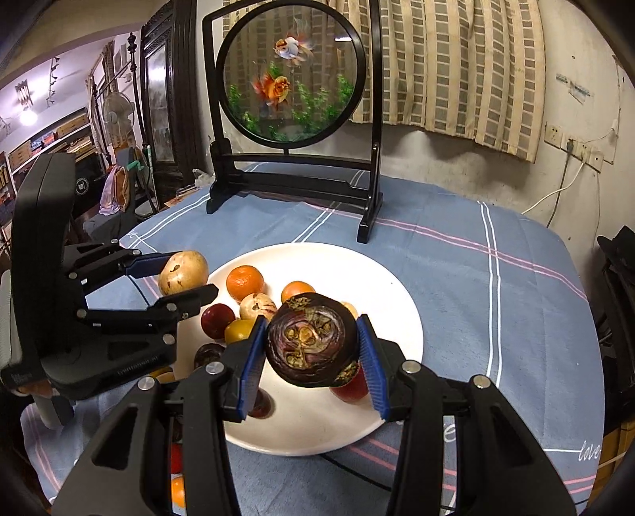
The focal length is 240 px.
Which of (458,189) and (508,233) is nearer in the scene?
(508,233)

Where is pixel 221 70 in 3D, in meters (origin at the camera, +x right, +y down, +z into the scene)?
(-0.185, -0.377, 0.351)

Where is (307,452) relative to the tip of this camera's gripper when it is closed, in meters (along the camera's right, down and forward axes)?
(-0.006, 0.102, 0.005)

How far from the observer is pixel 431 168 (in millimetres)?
880

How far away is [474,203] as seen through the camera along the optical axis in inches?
17.02

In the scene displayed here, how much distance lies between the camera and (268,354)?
10.2 cm

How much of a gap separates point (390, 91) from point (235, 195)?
643 mm

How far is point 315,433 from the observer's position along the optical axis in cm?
15.9

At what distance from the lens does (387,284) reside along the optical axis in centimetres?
26.8

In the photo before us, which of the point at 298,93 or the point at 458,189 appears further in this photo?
the point at 458,189

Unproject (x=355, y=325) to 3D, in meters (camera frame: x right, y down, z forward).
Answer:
(0.019, 0.030, 0.106)

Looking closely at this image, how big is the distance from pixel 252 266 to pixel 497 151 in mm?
965

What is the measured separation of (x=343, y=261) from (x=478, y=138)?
2.312 ft

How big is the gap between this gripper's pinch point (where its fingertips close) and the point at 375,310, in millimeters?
147

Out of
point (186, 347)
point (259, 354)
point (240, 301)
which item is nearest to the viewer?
point (259, 354)

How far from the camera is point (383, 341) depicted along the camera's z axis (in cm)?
9.1

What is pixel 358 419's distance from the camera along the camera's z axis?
0.17m

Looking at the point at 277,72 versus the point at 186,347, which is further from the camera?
the point at 277,72

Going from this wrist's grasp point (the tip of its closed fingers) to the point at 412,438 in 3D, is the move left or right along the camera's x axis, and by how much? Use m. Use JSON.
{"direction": "right", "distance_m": 0.023}

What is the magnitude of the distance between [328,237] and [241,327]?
0.23 m

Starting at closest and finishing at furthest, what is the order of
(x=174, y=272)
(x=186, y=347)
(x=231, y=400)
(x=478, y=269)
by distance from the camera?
(x=231, y=400)
(x=174, y=272)
(x=186, y=347)
(x=478, y=269)

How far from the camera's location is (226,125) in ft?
4.04

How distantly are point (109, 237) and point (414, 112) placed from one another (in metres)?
2.11

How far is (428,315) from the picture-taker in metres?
0.26

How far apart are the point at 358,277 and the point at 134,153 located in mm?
2062

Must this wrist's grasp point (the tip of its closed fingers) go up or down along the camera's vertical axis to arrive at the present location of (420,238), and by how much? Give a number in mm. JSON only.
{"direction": "up", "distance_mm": 69}

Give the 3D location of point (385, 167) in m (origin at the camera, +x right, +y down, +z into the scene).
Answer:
(0.311, -0.403, 0.991)
